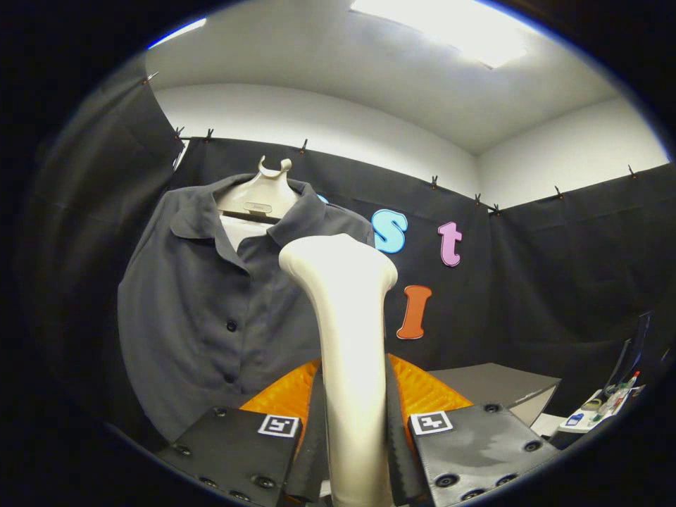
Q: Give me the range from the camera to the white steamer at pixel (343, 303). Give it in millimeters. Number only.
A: 125
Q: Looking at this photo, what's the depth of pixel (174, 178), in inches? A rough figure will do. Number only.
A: 39
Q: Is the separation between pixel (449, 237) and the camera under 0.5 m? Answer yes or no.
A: No
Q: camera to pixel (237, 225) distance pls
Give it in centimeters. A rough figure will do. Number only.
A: 35
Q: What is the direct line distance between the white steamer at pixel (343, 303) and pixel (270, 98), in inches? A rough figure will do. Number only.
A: 111
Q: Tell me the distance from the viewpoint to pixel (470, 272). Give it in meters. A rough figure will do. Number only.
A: 1.25
